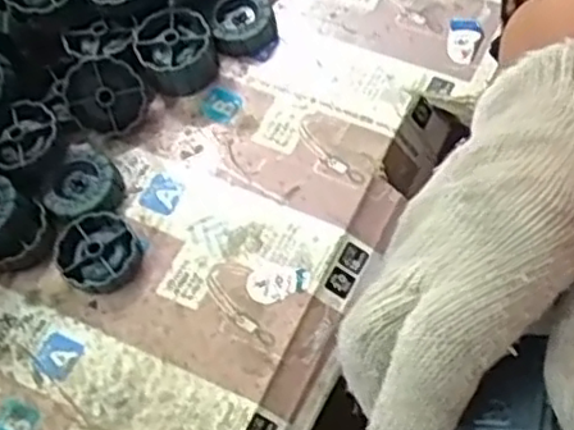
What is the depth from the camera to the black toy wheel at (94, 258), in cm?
38.5
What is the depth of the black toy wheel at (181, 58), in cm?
41.8
